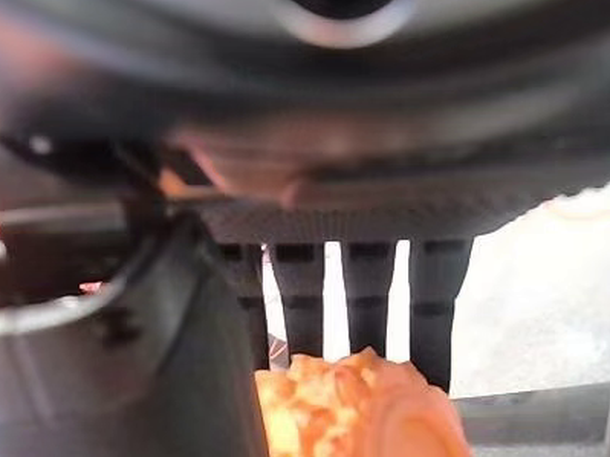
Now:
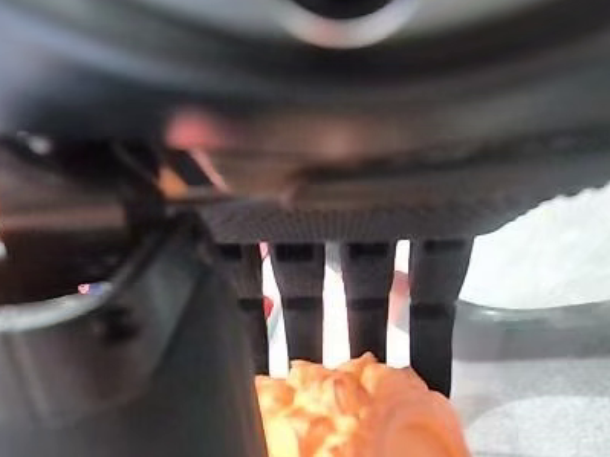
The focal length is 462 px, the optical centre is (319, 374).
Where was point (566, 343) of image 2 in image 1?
[474, 432]
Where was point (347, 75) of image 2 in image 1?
on the gripper
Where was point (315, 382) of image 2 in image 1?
moved
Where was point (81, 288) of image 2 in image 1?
on the gripper
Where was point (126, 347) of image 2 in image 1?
on the gripper
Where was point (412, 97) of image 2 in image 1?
on the gripper
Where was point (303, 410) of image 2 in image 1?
moved
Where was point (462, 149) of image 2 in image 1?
on the gripper
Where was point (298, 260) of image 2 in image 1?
on the gripper
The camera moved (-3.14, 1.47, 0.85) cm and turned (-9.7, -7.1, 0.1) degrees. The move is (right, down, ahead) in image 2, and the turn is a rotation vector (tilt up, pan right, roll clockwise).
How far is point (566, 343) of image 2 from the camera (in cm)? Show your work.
In image 1: (474, 432)
Lens distortion: small
Without the rotation = (474, 432) rotated by (9.7, 7.1, -0.1) degrees = (540, 354)
Shift in x = 540 - 566 = -26 px
Pixels from centre = 540 - 319 = 221 px
Depth = (focal length * move right - pixels from centre * move ahead) / shift = (462 * (-3.14) - 221 * 0.85) / (-26) = (-1450.68 - 187.85) / (-26) = -1638.53 / (-26) = 63.0 cm
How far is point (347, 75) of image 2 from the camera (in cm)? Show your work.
In image 1: it moves with the camera, so can't triangulate
Estimated depth ~ 4.5 cm
